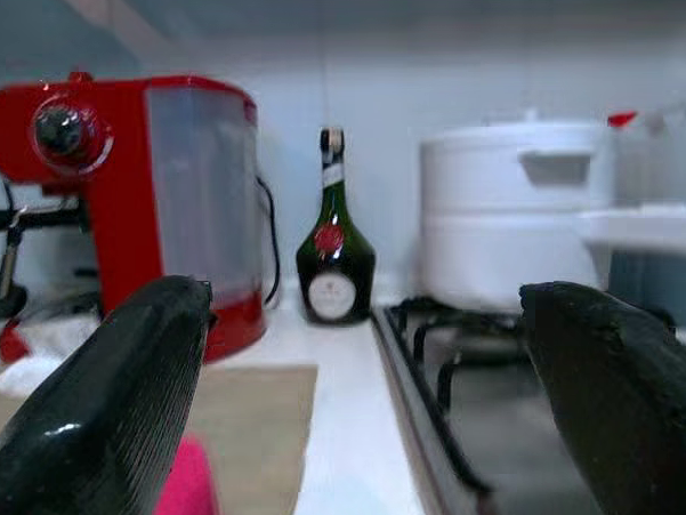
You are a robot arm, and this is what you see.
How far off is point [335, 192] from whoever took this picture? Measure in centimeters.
56
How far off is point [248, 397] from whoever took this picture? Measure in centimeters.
37
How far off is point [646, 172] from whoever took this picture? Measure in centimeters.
50
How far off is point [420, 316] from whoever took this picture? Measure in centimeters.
54
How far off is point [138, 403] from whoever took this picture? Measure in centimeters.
6
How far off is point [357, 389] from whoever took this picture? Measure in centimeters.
39
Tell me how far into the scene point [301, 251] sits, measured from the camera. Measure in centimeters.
57
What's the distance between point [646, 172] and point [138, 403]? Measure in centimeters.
57
